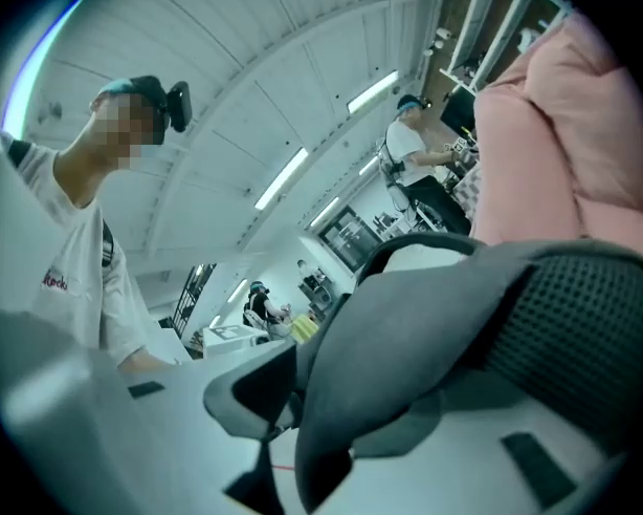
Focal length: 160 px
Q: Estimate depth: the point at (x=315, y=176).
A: Around 3.666 m.
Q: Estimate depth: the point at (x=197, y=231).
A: Around 2.332 m.
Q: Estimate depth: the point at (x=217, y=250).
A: Around 3.031 m.
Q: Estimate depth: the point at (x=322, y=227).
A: Around 5.534 m.
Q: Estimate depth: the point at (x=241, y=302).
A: Around 4.759 m.
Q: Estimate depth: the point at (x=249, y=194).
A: Around 2.667 m.
